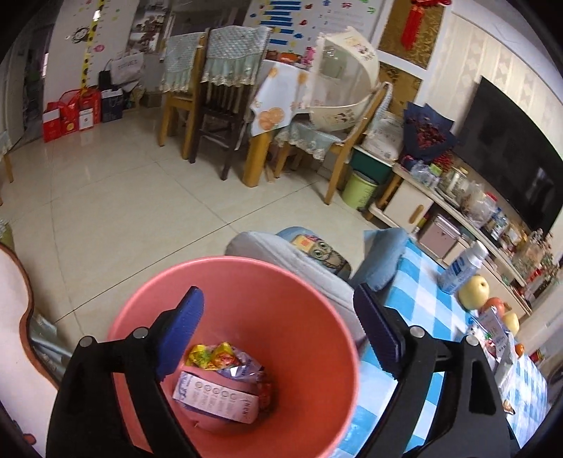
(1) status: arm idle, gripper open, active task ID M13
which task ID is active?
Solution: M13
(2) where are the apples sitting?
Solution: They're on the table with the checked cloth, next to a bottle.
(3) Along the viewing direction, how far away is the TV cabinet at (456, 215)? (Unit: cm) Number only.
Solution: 102.6
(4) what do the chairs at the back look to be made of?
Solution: wood, with fabric covers
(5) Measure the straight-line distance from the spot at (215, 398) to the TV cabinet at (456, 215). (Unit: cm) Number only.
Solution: 149.9
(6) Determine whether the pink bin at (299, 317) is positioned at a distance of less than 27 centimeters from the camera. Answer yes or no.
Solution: Yes.
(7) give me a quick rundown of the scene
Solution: Indoor living area with a pale tiled floor, and a big round pinkish-red container holding a few small wrapped items sits in front of the gripper. On the right there's a cloth-covered table with fruit and a bottle, and a cluttered cabinet below a wall-mounted TV. Wooden chairs and a table stand at the back, with red bags on the floor to the left.
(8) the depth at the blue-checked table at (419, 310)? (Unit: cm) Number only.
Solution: 30.1
